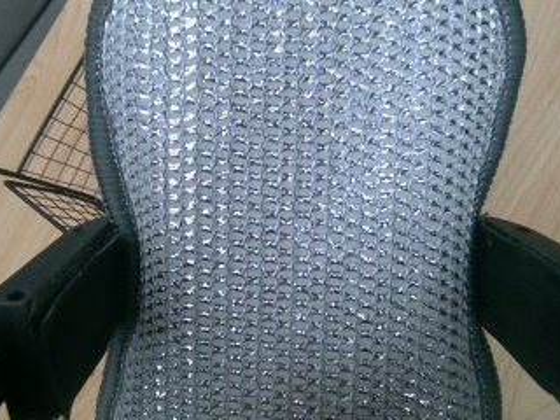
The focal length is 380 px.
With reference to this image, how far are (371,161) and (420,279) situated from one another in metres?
0.026

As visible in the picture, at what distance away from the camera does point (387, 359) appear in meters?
0.080

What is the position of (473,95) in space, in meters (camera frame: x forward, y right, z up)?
(0.076, 0.037, 0.022)

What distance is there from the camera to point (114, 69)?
72 millimetres

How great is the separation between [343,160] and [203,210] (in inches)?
1.16

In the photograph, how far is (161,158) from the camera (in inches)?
2.85

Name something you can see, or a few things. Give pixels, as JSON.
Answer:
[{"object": "black wire basket", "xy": [56, 167]}]

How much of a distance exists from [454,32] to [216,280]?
0.066 meters

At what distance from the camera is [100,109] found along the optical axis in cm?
7.3

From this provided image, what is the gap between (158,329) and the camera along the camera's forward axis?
0.078 m

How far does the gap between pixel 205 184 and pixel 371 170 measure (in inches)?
1.29

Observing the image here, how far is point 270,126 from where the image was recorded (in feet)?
0.244

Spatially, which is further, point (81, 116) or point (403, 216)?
point (81, 116)

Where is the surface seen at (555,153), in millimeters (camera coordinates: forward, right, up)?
(224, 154, 32)

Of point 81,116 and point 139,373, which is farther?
point 81,116

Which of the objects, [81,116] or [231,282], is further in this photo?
[81,116]

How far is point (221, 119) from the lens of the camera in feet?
0.239

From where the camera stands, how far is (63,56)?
1.153 ft
